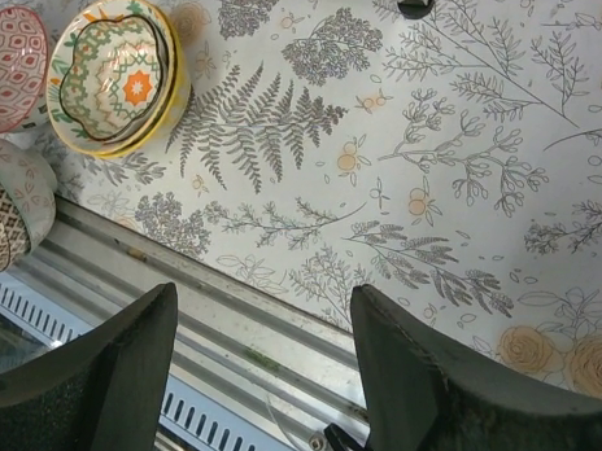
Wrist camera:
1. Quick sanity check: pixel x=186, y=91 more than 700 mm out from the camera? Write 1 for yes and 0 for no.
0
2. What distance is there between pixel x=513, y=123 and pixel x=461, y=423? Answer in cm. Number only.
28.6
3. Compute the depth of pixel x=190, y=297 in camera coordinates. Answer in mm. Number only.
399
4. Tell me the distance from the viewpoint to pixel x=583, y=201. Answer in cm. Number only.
30.0
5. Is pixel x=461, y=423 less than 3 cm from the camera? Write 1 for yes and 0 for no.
0
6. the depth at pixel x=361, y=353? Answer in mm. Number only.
135
